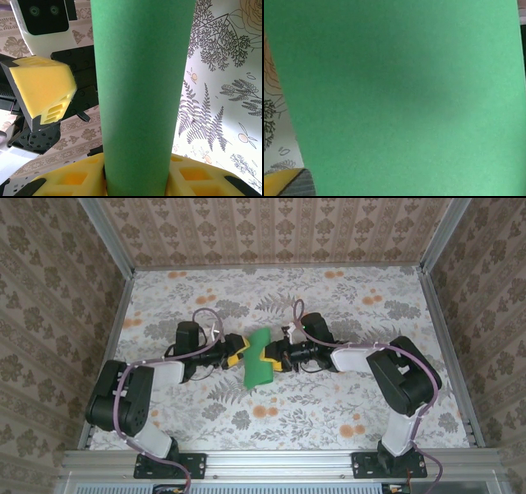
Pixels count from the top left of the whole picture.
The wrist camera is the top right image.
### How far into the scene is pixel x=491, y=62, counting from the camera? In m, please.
Roughly 0.105 m from the viewpoint.

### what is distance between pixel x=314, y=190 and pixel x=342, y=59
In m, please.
It's about 0.038 m.

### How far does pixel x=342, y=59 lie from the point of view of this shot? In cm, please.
Its depth is about 9.4 cm.

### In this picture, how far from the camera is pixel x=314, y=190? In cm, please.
It's roughly 10.2 cm from the lens.

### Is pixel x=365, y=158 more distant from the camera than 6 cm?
Yes

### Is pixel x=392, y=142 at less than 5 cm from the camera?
No

